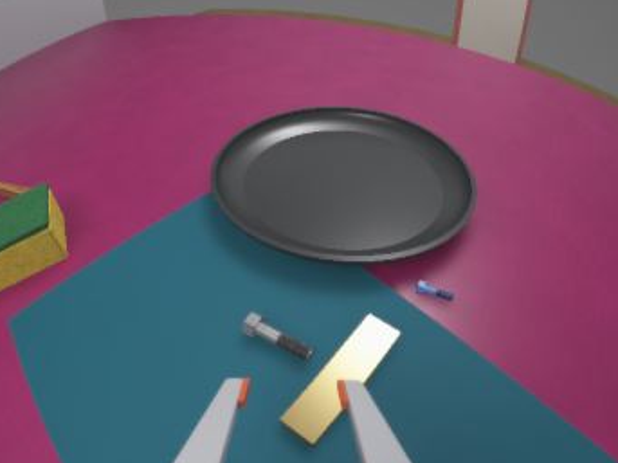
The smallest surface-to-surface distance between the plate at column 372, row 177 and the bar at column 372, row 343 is 3cm.
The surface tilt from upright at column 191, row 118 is 90°.
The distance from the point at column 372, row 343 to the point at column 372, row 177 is 16cm.
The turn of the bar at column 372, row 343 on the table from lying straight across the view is 52°.
